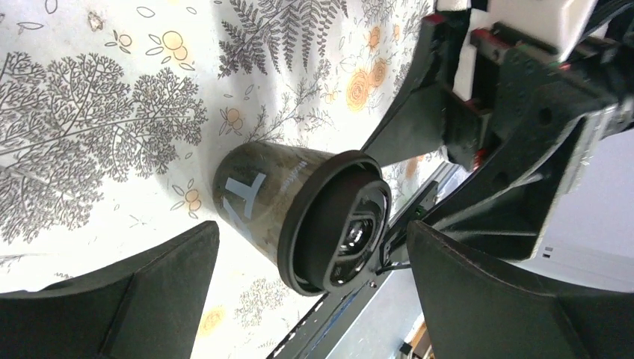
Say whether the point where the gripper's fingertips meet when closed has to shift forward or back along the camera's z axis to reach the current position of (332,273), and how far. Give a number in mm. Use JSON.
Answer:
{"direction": "forward", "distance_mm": 32}

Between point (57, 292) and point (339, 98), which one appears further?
point (339, 98)

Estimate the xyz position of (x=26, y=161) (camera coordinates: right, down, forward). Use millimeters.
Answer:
(-132, -9, 143)

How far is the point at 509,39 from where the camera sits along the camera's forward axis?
17.1 centimetres

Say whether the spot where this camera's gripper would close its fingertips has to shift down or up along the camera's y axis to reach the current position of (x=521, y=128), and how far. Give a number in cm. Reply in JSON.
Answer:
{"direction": "up", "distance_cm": 4.3}

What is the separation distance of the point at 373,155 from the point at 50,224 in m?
0.20

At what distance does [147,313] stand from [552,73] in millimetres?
174

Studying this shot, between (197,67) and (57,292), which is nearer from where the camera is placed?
(57,292)

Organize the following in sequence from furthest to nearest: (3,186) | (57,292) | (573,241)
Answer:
1. (573,241)
2. (3,186)
3. (57,292)

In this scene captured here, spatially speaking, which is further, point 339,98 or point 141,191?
point 339,98

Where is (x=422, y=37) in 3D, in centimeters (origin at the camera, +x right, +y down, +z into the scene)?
(6.9, -9.7, 21.2)

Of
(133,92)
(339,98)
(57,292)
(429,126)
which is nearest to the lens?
(57,292)

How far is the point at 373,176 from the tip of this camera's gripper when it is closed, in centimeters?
4.9

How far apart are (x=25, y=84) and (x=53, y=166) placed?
3.8 centimetres

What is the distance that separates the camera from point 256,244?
0.621ft

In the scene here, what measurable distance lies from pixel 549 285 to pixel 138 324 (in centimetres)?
10.0

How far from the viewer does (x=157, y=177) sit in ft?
0.63

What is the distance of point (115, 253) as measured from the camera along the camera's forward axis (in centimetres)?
18.8

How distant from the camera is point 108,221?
0.18m

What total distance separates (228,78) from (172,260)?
5.68 inches

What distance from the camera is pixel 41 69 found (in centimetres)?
13.8

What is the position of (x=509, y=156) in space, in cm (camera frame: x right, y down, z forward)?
(8.8, -1.2, 14.7)

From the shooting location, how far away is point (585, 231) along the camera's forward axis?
2.307 feet

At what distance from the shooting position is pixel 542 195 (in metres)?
0.15

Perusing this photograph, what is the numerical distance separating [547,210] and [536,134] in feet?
0.15

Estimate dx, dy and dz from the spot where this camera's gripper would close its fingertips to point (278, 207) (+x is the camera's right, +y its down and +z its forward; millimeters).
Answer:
(-19, -6, 20)

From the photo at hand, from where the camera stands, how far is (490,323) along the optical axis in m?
0.08
